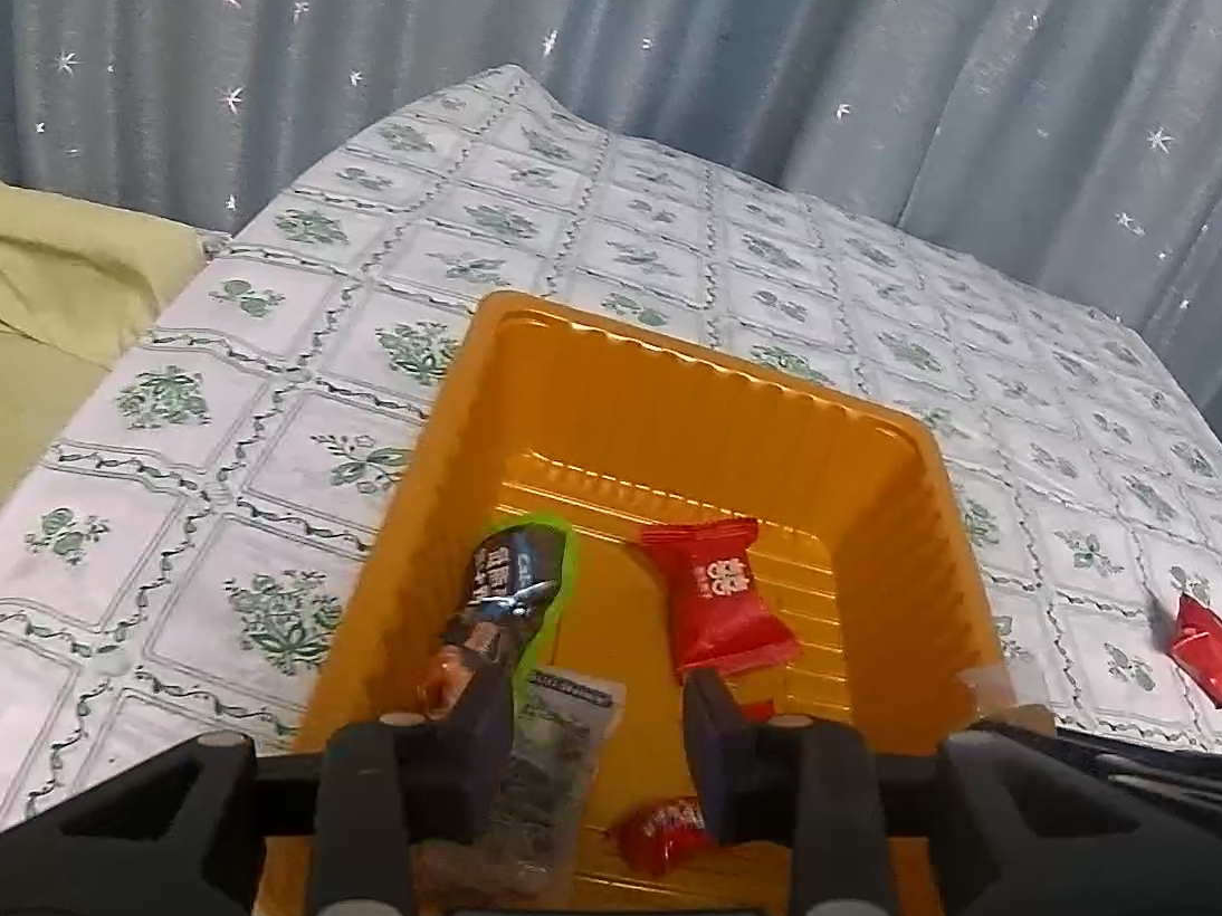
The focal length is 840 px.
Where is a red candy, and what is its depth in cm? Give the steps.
Position in the image: (722, 623)
Endpoints: (699, 525), (741, 670)
Apparent span = sqrt((741 - 699)^2 + (670 - 525)^2) = 151 px
Physical span ≈ 6.0 cm
Depth = focal length * physical span / apparent span = 840 * 6.0 / 151 = 33.4 cm
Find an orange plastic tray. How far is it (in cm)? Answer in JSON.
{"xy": [598, 422], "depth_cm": 37.3}
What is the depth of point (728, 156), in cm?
84.6
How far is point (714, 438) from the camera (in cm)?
37.4
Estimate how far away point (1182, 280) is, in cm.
85.7
